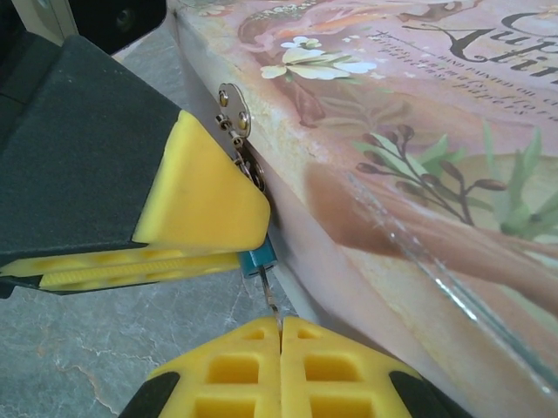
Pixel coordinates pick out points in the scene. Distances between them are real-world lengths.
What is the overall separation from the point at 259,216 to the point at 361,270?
3.9cm

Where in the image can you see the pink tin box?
(418,131)

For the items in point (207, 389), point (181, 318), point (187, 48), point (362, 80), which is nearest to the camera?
point (207, 389)

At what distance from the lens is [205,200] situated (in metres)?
0.085

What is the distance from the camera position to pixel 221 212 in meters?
0.088

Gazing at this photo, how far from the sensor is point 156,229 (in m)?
0.074

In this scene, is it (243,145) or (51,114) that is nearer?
(51,114)

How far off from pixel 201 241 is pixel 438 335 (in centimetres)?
5.5

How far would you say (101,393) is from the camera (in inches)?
8.95

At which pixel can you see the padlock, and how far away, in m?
(259, 259), 0.101 m

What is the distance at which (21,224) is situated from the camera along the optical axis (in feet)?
0.217

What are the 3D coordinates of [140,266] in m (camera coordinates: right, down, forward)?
(-0.042, 0.018, 0.100)

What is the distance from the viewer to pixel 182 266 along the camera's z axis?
0.348 ft

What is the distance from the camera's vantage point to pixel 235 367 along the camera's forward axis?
0.238 feet

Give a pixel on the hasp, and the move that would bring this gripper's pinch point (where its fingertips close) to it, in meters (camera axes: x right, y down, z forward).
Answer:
[234,109], offset (-0.015, -0.064, 0.010)

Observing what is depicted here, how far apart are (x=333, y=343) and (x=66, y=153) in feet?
0.234

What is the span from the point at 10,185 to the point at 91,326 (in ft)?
0.784

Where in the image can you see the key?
(268, 292)

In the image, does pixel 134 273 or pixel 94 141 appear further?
pixel 134 273

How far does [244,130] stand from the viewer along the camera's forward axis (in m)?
0.100

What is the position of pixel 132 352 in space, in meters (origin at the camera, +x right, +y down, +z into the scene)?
(-0.105, 0.102, 0.236)
